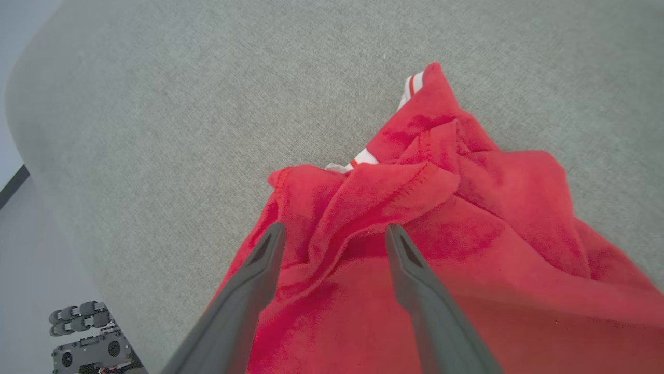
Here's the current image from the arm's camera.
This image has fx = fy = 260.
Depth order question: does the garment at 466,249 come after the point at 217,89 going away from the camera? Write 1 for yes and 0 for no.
0
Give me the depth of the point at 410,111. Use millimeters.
~136 mm
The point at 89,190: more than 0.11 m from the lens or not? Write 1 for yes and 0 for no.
1
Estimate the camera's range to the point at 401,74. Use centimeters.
~17.5 cm
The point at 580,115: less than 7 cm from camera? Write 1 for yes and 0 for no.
0
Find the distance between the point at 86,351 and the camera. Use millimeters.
~357 mm
